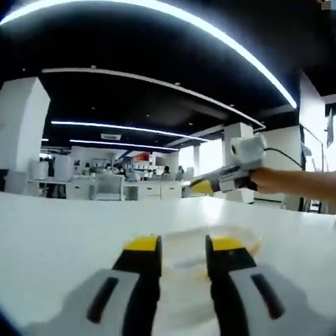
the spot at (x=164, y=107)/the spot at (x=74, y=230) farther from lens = The spot at (x=164, y=107).
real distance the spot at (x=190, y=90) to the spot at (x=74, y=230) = 3.42 meters.
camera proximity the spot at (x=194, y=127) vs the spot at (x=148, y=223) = The spot at (x=148, y=223).
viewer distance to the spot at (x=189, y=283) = 0.20 meters.
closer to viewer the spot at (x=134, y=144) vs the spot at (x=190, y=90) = The spot at (x=190, y=90).
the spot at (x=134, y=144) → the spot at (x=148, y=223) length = 5.85 meters.
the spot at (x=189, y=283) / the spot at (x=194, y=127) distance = 5.55 meters.
